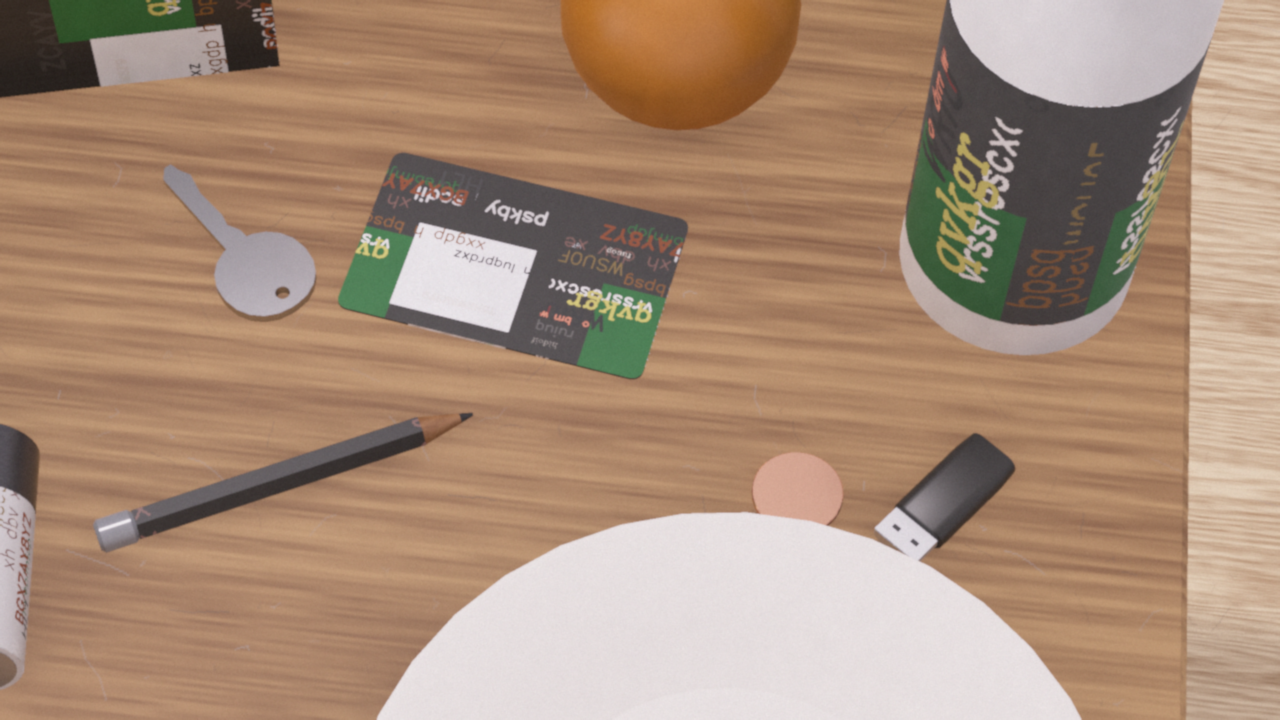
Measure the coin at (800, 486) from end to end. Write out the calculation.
True span: about 2.3 cm
Opposite edges: (754, 478), (842, 494)
Apparent span = sqrt((842 - 754)^2 + (494 - 478)^2) = 89 px
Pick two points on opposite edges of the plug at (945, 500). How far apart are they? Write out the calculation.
True span: about 1.6 cm
Opposite edges: (923, 478), (965, 521)
Apparent span = sqrt((965 - 923)^2 + (521 - 478)^2) = 60 px
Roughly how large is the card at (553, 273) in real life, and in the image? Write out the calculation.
True span: about 8.6 cm
Opposite edges: (365, 227), (665, 301)
Apparent span = sqrt((665 - 365)^2 + (301 - 227)^2) = 309 px
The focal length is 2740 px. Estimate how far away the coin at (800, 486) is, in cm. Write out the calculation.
Depth = focal length * true span / apparent span = 2740 * 2.3 / 89 = 70.8 cm
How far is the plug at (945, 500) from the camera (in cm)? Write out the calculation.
Depth = focal length * true span / apparent span = 2740 * 1.6 / 60 = 73.1 cm
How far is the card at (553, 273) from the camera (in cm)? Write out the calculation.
Depth = focal length * true span / apparent span = 2740 * 8.6 / 309 = 76.3 cm
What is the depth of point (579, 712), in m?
0.677
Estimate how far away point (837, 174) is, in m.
0.772
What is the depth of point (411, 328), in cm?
74.2
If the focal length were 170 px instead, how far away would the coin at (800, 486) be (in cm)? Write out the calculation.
Depth = focal length * true span / apparent span = 170 * 2.3 / 89 = 4.4 cm
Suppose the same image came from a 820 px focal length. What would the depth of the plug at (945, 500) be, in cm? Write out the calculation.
Depth = focal length * true span / apparent span = 820 * 1.6 / 60 = 21.9 cm
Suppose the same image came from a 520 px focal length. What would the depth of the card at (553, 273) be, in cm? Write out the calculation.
Depth = focal length * true span / apparent span = 520 * 8.6 / 309 = 14.5 cm
